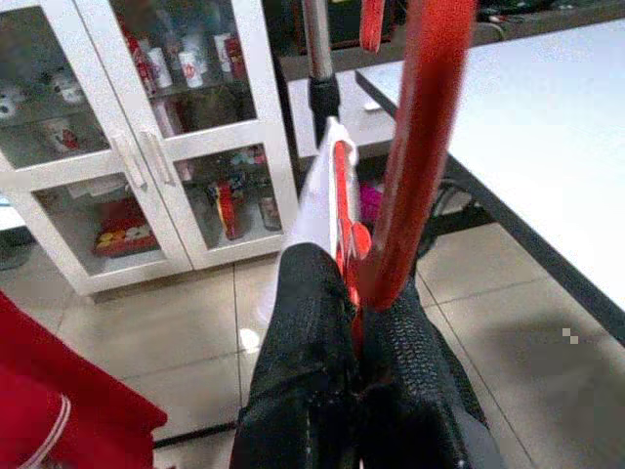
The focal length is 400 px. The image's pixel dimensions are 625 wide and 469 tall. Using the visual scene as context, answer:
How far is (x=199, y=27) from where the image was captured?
0.839m

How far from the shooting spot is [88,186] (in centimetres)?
100.0

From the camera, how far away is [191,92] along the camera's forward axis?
0.908 metres

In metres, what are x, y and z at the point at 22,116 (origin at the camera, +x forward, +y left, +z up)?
(0.918, 0.673, 0.264)

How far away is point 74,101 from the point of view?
900mm

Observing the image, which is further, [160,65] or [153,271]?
[153,271]

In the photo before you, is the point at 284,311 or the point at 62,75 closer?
the point at 284,311

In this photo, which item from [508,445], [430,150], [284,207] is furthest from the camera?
[284,207]

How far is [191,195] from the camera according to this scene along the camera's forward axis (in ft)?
3.562

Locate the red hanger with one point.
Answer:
(416, 148)

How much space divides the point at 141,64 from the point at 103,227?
0.562m

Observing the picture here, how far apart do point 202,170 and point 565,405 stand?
0.979 meters

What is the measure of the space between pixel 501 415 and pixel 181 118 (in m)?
0.964

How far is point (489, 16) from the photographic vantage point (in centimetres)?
90.9

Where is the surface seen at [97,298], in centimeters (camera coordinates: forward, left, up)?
(122.9, 67.1, -21.2)

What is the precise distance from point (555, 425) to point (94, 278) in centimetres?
117.9

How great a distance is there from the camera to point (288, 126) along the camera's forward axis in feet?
3.223

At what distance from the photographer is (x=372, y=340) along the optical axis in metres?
0.066
